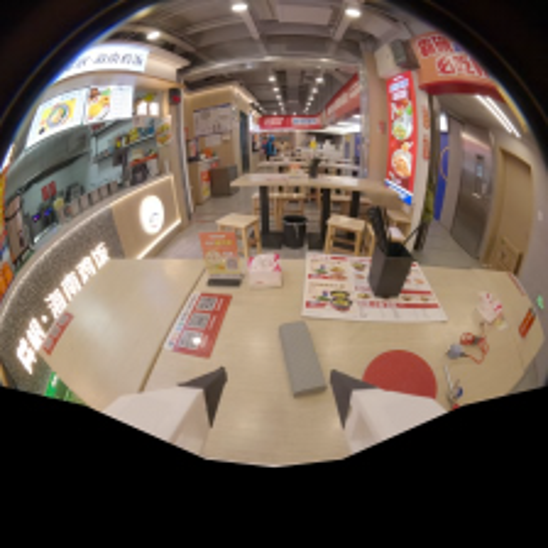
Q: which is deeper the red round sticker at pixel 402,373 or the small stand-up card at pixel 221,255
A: The small stand-up card
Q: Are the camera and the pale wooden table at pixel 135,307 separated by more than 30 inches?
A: No
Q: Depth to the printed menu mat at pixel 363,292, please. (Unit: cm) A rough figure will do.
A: Around 55 centimeters
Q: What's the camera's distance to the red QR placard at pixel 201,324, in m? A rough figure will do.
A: Around 0.48 meters
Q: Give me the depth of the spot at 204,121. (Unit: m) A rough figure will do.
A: Around 4.04 meters
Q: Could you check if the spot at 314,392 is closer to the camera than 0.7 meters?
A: Yes
